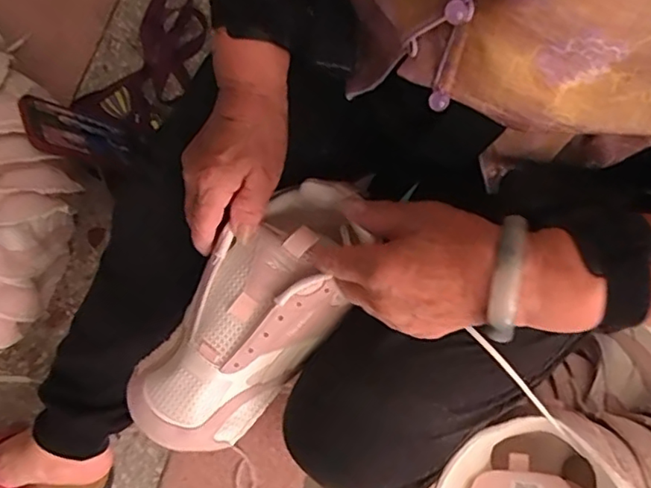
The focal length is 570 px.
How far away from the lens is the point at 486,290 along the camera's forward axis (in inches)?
11.29

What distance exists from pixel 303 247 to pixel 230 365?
0.101 m

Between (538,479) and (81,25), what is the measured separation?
3.034 feet

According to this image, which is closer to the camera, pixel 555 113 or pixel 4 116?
pixel 555 113

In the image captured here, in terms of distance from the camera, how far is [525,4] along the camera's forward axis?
22.0 centimetres

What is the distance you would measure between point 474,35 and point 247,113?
0.597ft

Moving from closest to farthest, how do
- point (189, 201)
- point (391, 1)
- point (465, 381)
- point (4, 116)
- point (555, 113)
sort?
1. point (555, 113)
2. point (391, 1)
3. point (465, 381)
4. point (189, 201)
5. point (4, 116)

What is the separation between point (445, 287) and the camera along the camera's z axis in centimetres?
29.6

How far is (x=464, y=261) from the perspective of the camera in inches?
11.24

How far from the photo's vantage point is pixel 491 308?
0.937ft

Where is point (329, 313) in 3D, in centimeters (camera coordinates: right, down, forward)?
(0.3, 5.1, 42.3)

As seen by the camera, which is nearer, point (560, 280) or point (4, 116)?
point (560, 280)

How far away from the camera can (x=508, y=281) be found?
0.279m

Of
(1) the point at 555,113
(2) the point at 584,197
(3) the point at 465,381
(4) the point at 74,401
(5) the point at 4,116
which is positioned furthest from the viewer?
(5) the point at 4,116

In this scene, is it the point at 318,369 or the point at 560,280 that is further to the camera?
the point at 318,369

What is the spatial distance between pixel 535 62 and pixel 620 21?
0.120 feet

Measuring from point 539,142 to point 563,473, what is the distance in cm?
33.3

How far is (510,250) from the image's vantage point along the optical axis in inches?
11.11

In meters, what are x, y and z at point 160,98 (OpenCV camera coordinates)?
(-0.248, -0.219, 0.866)

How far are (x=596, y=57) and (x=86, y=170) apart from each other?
28.71 inches

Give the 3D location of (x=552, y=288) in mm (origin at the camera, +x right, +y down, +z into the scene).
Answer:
(110, 22, 275)

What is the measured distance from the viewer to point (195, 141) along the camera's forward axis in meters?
0.412

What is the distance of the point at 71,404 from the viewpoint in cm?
59.9
